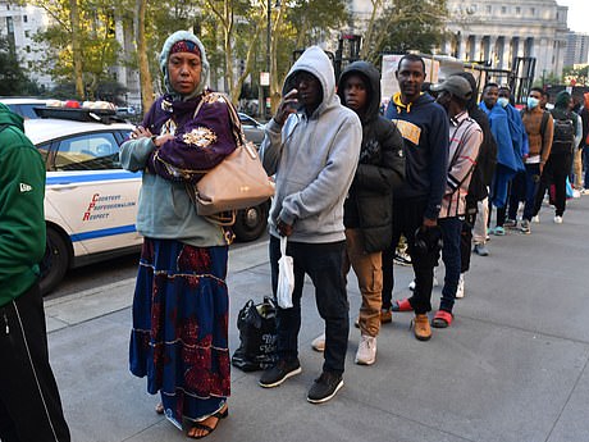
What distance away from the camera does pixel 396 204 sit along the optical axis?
4.17 meters

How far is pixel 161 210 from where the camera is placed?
280 cm

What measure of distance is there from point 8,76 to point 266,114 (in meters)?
17.0

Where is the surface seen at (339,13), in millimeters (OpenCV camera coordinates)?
(2706, -12261, 34962)

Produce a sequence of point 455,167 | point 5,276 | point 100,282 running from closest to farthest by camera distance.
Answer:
point 5,276
point 455,167
point 100,282

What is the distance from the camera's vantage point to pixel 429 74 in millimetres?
16110

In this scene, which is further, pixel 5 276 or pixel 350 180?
pixel 350 180

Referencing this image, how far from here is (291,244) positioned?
335 cm

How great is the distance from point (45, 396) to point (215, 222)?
1062mm

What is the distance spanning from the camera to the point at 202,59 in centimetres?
280

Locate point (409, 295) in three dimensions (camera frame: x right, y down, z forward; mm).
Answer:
(1066, 691, 5381)

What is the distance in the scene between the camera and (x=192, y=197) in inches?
109

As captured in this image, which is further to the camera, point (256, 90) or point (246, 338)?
point (256, 90)

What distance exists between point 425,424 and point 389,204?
1.33 m

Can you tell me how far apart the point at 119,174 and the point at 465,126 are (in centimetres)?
346

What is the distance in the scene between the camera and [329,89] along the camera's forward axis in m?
3.15

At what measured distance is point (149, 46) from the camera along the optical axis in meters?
42.7

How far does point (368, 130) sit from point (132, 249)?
3663mm

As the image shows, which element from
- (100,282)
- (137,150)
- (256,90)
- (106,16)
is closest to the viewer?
(137,150)

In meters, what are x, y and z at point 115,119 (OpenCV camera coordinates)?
(-2.35, -1.33, 7.83)

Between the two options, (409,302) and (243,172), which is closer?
(243,172)

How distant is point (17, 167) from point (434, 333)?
336cm

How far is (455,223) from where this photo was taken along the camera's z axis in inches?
182
